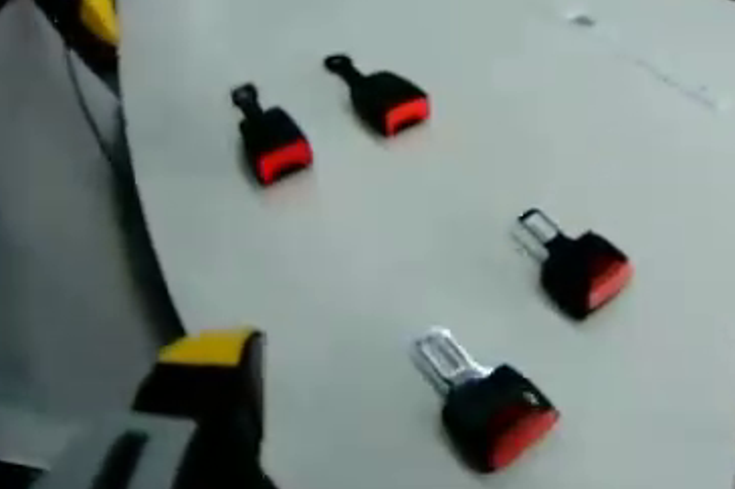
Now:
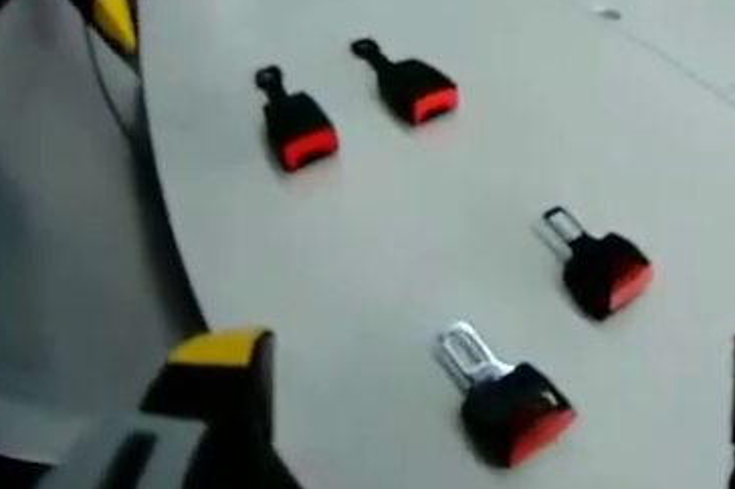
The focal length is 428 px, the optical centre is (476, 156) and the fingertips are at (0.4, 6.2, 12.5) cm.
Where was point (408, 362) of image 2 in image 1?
[388, 369]
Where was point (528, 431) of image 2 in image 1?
[509, 433]
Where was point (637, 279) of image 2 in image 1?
[615, 277]
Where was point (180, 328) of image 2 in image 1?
[162, 341]
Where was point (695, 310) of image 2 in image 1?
[678, 307]
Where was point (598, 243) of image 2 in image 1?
[575, 243]
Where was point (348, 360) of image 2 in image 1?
[329, 368]
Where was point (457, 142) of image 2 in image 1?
[430, 151]
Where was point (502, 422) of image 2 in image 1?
[483, 425]
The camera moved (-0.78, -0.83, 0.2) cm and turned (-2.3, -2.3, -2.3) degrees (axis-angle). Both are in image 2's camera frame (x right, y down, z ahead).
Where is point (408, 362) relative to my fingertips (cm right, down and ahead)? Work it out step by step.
Same point in image 1: (388, 369)
Lens distortion: too large to triangulate
Depth: about 23.0 cm
Right of the camera: about -4.0 cm
Down from the camera: about 12.2 cm
From the fingertips = (right, down, depth) - fingertips = (-4.0, 12.2, 23.0) - (0.4, 6.2, 12.5) = (-4.4, 6.0, 10.5) cm
If I closed now, would that point be between the fingertips? no
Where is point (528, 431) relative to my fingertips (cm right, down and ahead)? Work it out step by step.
Same point in image 1: (509, 433)
Lens distortion: too large to triangulate
Depth: about 18.4 cm
Right of the camera: about 2.6 cm
Down from the camera: about 14.0 cm
From the fingertips = (right, down, depth) - fingertips = (2.6, 14.0, 18.4) - (0.4, 6.2, 12.5) = (2.2, 7.8, 5.9) cm
If I closed now, would that point be between the fingertips? no
